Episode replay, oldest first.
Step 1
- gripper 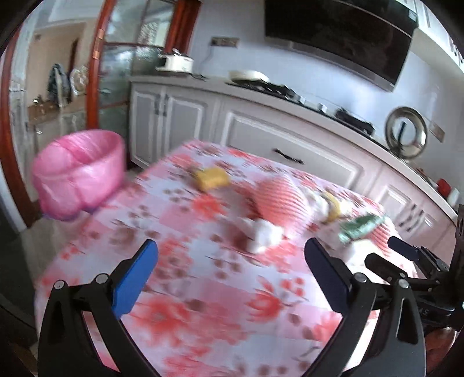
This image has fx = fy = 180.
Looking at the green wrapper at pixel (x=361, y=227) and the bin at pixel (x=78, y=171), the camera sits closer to the bin.
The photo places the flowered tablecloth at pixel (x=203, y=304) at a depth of 7.2 inches.
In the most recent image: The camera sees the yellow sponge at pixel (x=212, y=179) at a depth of 14.0 inches.
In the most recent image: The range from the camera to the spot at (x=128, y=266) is 3.0 inches.
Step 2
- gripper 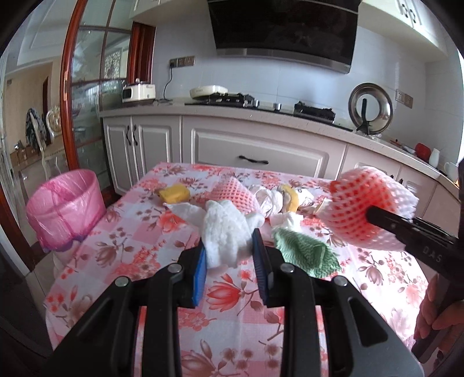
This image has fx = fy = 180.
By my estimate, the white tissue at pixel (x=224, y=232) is 4.1 inches from the camera.
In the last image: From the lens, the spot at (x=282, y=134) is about 25.7 inches away.
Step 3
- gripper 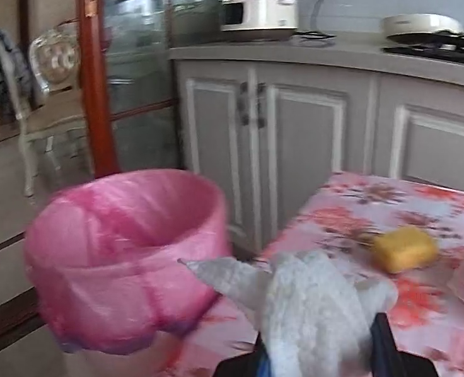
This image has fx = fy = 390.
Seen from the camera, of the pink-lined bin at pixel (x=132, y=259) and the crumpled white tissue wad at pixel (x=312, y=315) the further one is the pink-lined bin.
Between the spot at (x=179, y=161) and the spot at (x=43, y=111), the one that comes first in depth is the spot at (x=179, y=161).
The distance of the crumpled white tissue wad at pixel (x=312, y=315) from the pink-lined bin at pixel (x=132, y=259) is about 10.0 inches.
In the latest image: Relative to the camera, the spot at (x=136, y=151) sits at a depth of 59.9 inches.
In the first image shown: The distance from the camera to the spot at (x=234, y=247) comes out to 10.5 inches.
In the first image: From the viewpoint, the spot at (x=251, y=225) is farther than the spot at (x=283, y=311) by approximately 3.1 inches.
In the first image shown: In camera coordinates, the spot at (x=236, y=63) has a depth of 43.6 inches.
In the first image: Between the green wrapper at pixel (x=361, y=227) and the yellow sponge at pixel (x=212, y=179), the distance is 11.9 inches.
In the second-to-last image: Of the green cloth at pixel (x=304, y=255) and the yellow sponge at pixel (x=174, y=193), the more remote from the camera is the yellow sponge.
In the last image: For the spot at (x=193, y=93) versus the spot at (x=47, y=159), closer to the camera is the spot at (x=193, y=93).
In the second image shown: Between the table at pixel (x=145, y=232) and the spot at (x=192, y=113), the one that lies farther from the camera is the spot at (x=192, y=113).
